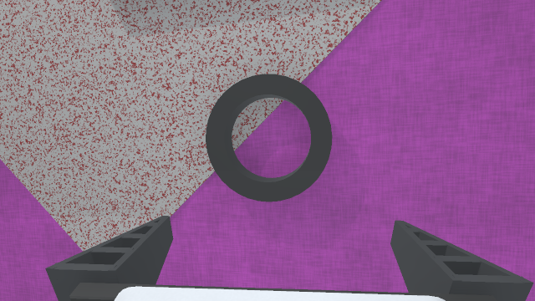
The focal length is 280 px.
Tell me the horizontal and vertical moves to align the end effector with the roll of tape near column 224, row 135.
Answer:
50 mm to the left and 2 mm up in the gripper's frame.
Which way should the end effector shift to line up with point column 55, row 12, left or right?
Answer:
Pretty sure it's left.
Of point column 135, row 226 and point column 260, row 48, which is nearer to your fingertips?
Answer:
Point column 260, row 48 is closer.
After going 50 mm forward, am I still short of the roll of tape?
Answer:
Yes
